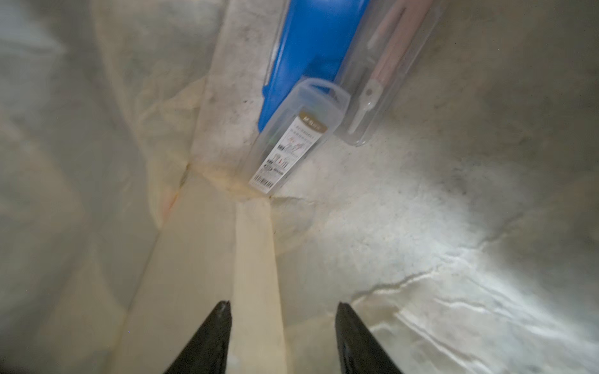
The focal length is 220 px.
Q: How far back from the lens is point (225,335)?
A: roughly 8.4 centimetres
Q: How far back from the lens is point (518,97)?
A: roughly 13.4 centimetres
Q: How far back from the lens is point (337,319)?
A: roughly 9.6 centimetres
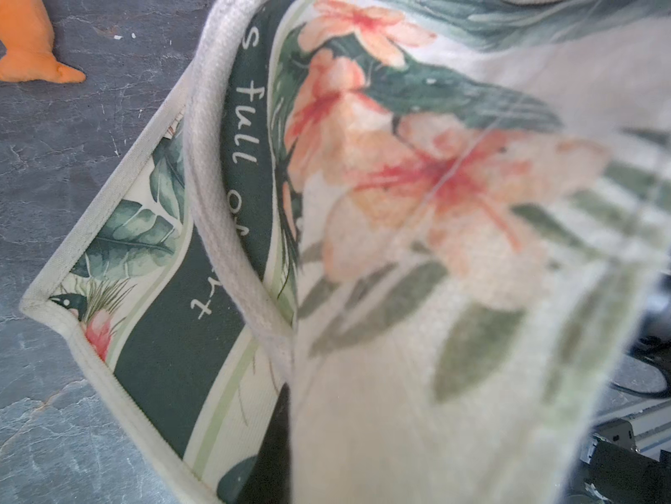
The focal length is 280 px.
Q: How far back from the lens is point (435,23)?
A: roughly 8.0 centimetres
Q: How far back from the lens is point (90,389)?
A: roughly 21.4 centimetres
Q: How far back from the lens is point (287,420)?
A: roughly 6.8 centimetres
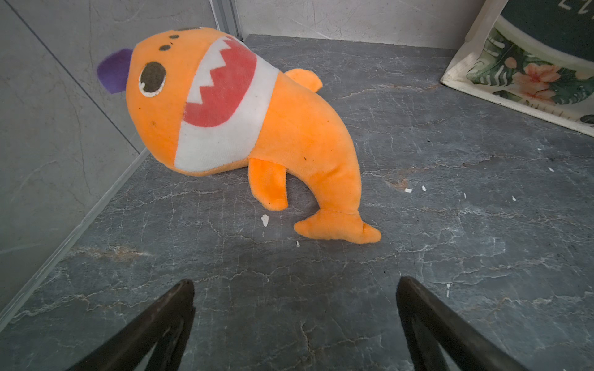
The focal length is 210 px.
Q: How far back from the lens is the orange plush shark at (289,128)?
A: roughly 15.3 centimetres
Q: How far back from the lens is point (195,140)?
A: roughly 14.6 centimetres
Q: How far back from the lens is point (125,44)?
A: roughly 25.1 centimetres
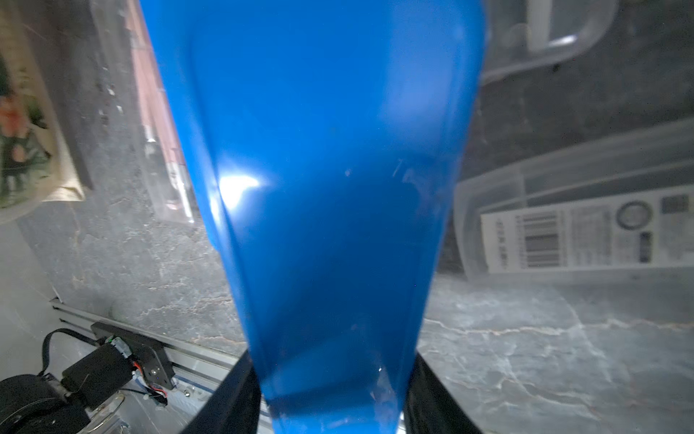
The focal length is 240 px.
Q: How far back from the lens is point (566,397)?
A: roughly 11.9 centimetres
Q: How far back from the lens is point (488,129)?
A: roughly 9.8 centimetres
Q: How far back from the lens is point (622,155)?
A: roughly 8.4 centimetres
